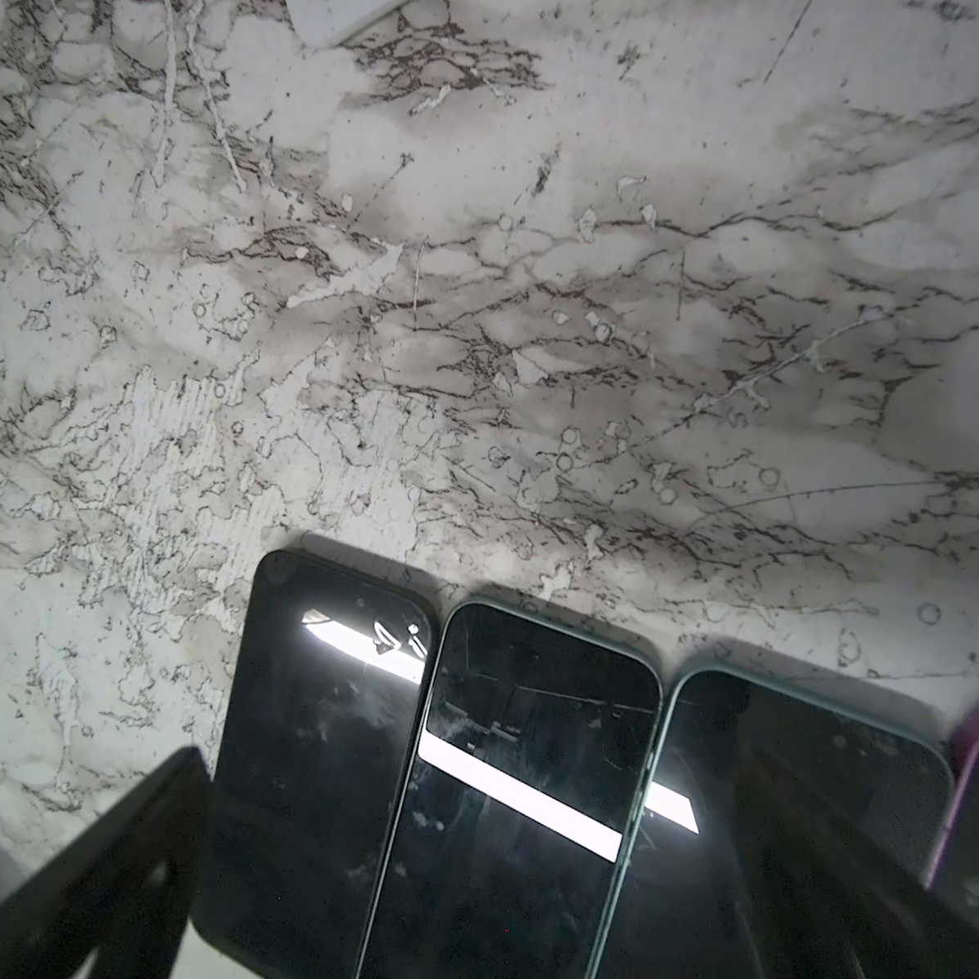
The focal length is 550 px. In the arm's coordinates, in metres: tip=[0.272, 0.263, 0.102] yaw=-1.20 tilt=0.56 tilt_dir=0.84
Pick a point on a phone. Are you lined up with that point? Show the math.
Phone: at (335, 637)
Spot straight below the gripper: (532, 647)
Offset right in the image ~ -0.068 m
Offset up in the image ~ 0.000 m
Image right, in the arm's axes = (cos(yaw), sin(yaw)) = (cos(-1.20), sin(-1.20)) = (0.362, -0.932)
Image up, in the arm's axes = (-sin(yaw), cos(yaw)) = (0.932, 0.362)
Move = offset right * image right + offset up * image up = -0.068 * (0.362, -0.932) + 0.000 * (0.932, 0.362) = (-0.025, 0.063) m
Target = tip + move = (0.272, 0.263) + (-0.025, 0.063) = (0.247, 0.326) m
Distance to move = sqrt((-0.025)**2 + 0.063**2) = 0.068 m
Lined up (within 0.02 m)? 0.068 >= 0.02, so no
